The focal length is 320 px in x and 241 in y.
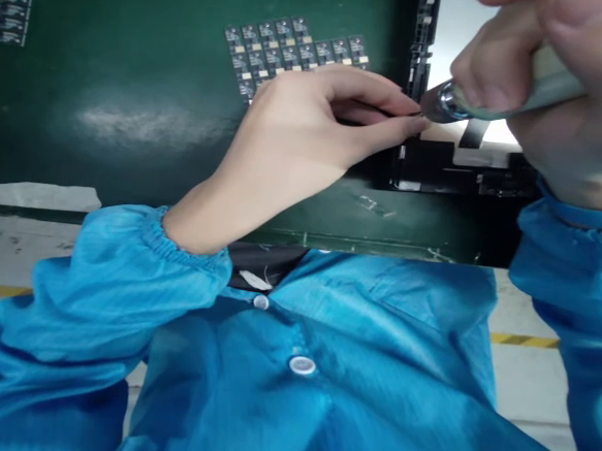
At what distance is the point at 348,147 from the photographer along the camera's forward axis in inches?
6.61

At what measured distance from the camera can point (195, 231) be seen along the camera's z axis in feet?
0.577

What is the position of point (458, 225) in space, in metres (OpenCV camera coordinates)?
(0.119, -0.003, 0.263)

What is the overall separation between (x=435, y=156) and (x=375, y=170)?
43 mm

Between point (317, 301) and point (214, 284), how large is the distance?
19.5 centimetres

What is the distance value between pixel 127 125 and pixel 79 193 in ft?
0.246

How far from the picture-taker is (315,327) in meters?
0.349

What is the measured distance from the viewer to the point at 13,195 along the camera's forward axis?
0.217 metres

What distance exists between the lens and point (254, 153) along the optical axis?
16.1 cm

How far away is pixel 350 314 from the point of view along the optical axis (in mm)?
381

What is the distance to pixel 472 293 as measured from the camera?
0.427 meters

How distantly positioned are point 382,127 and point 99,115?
0.196 metres

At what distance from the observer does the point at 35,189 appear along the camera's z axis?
218mm

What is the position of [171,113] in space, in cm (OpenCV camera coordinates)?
(-9.3, -10.5, 20.8)

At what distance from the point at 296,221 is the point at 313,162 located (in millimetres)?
90

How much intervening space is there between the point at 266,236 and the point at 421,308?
0.794ft

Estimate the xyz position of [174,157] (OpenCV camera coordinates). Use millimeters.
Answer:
(-92, -65, 220)

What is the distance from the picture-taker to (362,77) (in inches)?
6.66
